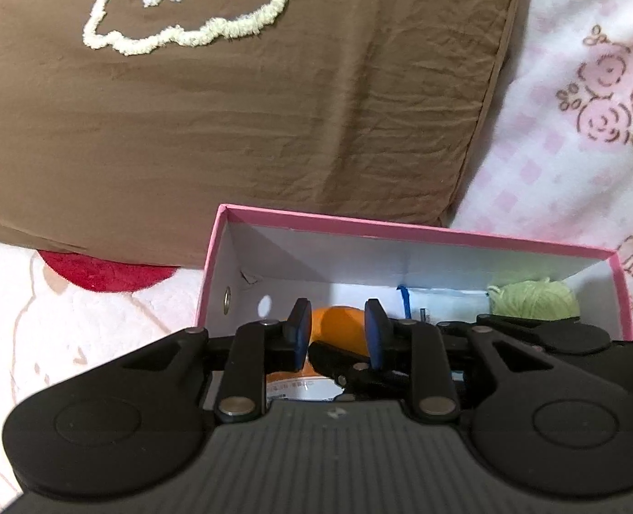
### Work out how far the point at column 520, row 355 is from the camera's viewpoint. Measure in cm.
Approx. 8.0 centimeters

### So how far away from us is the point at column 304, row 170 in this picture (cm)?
Approx. 17.6 centimeters

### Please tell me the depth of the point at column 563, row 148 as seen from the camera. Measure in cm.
Approx. 17.1 centimeters

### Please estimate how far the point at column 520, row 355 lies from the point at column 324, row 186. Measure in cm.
Approx. 13.0 centimeters

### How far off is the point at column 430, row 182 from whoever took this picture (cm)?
Approx. 19.3 centimeters

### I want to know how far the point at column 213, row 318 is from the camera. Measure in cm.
Approx. 16.4 centimeters

